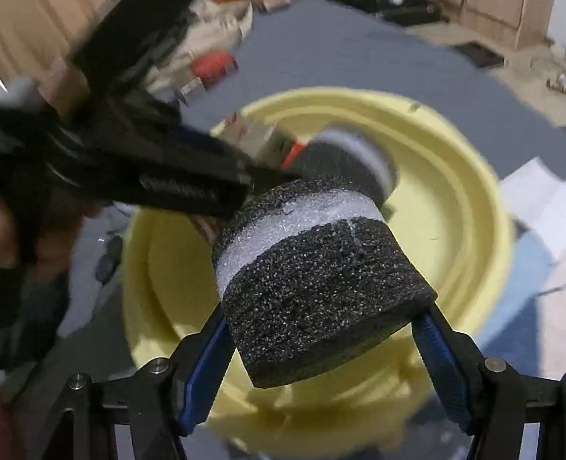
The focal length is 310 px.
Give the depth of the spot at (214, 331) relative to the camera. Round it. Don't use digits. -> Nine centimetres
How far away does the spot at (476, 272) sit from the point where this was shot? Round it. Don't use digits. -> Fourteen centimetres
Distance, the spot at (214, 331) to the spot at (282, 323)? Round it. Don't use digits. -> Three centimetres
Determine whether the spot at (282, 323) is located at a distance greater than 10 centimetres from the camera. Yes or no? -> No
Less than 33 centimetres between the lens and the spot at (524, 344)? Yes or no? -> Yes
